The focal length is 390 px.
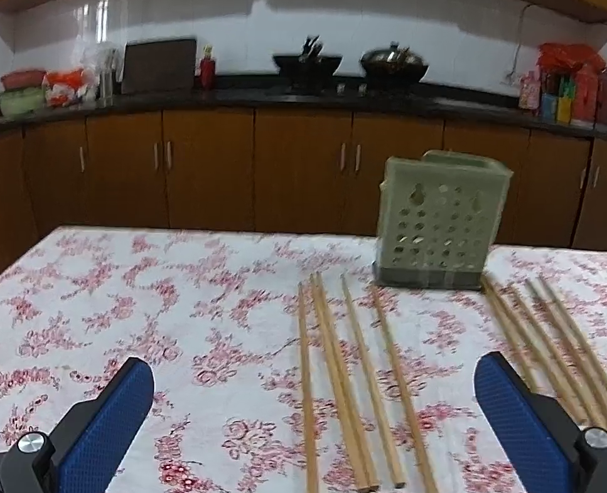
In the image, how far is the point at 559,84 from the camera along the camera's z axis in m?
1.697

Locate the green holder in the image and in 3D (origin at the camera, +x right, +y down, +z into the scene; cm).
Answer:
[442,222], at (14.4, -2.5, 38.4)

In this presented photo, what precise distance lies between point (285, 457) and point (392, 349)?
140 millimetres

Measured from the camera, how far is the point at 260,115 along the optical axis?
142.1 cm

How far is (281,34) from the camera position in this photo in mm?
1782

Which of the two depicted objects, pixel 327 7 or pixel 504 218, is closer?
pixel 504 218

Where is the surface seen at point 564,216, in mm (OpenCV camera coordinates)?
(1258, -149, 1566)

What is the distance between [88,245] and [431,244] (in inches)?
17.57

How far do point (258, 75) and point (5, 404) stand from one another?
193.1 cm

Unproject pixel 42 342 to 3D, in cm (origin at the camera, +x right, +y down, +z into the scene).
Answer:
(-24.3, 8.8, 29.3)

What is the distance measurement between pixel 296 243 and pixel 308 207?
42.57 inches

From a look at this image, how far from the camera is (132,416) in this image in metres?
0.095

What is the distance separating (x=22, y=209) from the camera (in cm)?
147.4

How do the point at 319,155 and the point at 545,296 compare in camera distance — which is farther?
the point at 319,155

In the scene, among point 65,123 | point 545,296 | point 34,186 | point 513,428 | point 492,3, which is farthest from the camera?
point 492,3

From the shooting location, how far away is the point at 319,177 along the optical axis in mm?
1522

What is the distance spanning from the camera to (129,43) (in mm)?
1745

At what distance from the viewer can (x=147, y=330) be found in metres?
0.332

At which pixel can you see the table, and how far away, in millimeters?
(2, 342), 280 millimeters
